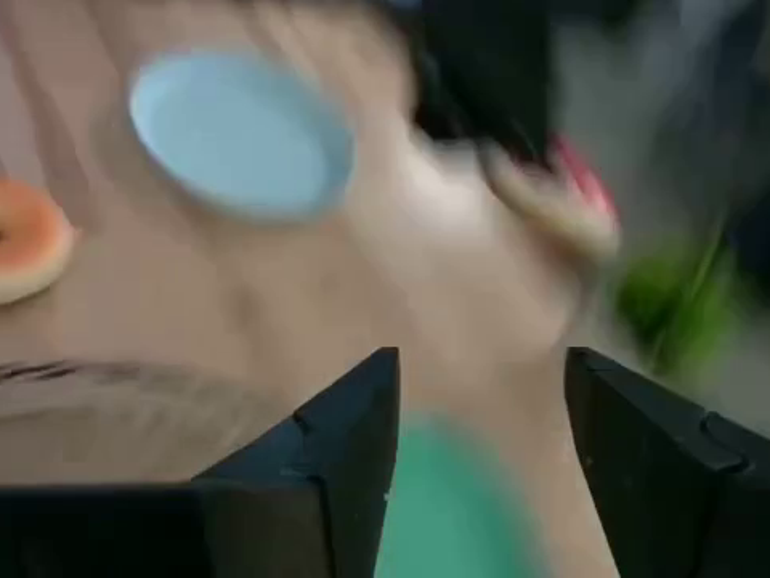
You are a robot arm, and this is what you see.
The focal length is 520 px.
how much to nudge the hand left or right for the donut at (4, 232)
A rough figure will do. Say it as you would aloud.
left by twenty-seven centimetres
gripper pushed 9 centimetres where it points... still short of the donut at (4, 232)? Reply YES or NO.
YES
